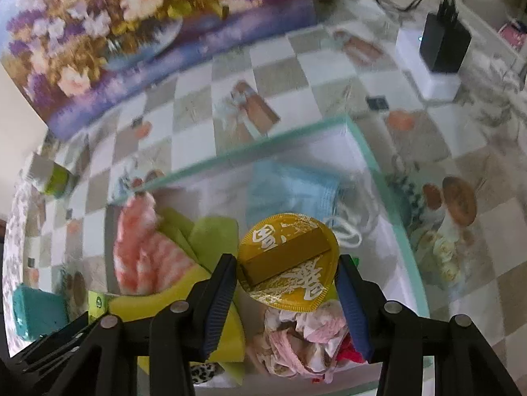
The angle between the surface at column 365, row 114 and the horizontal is 0°.
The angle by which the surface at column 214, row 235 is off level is 6°.
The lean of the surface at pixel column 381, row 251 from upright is 88°.
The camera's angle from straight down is 25°.
